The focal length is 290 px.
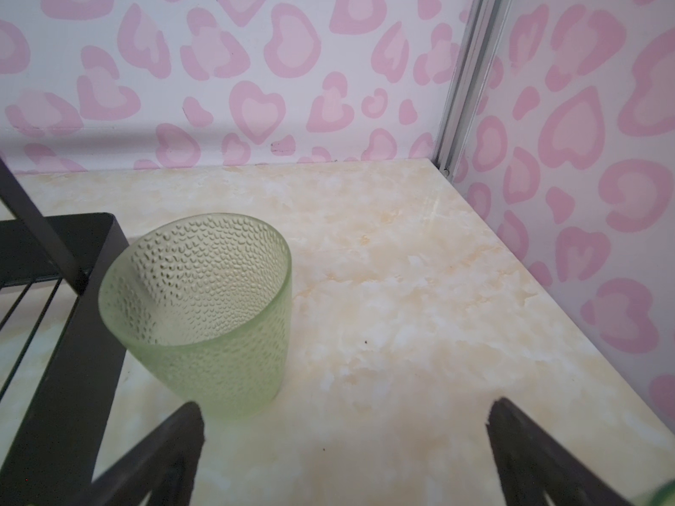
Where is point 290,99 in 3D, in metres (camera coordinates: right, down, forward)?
(-0.064, -0.198, 0.399)

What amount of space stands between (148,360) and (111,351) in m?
0.085

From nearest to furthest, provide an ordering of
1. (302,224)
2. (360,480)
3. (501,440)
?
(501,440), (360,480), (302,224)

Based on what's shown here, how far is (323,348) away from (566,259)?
28.7 cm

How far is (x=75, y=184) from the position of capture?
13.68 inches

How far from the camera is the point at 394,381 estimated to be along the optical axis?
19.7 centimetres

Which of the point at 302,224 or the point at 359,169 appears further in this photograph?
the point at 359,169

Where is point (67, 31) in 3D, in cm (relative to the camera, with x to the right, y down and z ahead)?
(-29.2, -22.4, 31.8)

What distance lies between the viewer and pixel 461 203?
365 mm

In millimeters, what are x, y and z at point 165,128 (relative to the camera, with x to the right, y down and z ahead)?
(-231, -157, 392)

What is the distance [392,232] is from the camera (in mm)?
315

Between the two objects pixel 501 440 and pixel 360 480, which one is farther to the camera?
pixel 360 480

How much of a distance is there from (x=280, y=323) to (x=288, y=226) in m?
0.194

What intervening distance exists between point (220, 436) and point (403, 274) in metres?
0.184

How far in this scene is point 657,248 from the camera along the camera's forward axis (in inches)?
9.14

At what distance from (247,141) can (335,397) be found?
1.182 feet

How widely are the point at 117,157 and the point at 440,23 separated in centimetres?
46.9

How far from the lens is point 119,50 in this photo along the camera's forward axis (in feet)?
1.099

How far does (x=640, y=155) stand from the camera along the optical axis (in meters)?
0.239

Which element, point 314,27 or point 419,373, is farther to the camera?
point 314,27

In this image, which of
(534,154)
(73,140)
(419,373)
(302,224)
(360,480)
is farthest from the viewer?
(73,140)

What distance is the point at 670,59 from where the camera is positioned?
0.217 metres

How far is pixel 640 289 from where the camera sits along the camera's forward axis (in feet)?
0.805
